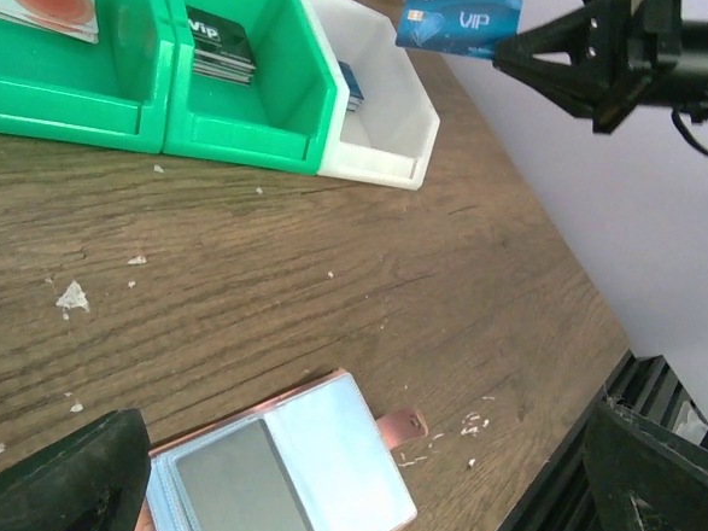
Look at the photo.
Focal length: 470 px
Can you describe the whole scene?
Two green bins and a white bin with cards in them stand along the top left of a brown wood-grain table, while a black robot gripper at the top right holds a blue card. An open wallet-like holder with a pinkish cover and clear sleeves lies near the bottom, between the dark fingers of the camera's own gripper. Small white flakes are scattered on the table, and a pale surface is visible past its right edge.

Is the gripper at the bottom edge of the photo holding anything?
No, its two black fingers are open with nothing held between them.

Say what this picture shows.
A wooden table with green and white bins of cards, an open card wallet with clear sleeves, and a second black robot gripper holding a blue VIP card.

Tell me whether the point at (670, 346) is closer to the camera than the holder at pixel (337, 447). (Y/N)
N

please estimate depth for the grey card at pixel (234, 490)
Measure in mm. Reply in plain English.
Roughly 240 mm.

